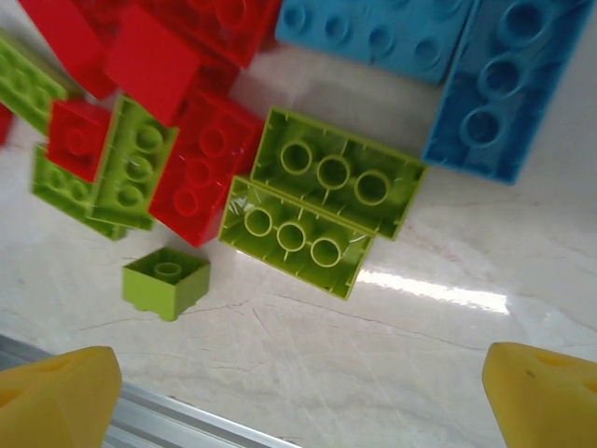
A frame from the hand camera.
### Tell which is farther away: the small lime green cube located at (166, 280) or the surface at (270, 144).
small lime green cube located at (166, 280)

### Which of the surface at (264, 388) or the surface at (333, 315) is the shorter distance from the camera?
surface at (333, 315)

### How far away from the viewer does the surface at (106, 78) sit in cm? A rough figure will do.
17

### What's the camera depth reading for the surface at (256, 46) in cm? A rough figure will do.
14

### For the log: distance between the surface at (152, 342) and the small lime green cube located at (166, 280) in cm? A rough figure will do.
8

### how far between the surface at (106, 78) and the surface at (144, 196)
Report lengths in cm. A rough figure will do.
6

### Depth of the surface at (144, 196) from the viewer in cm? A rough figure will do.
18

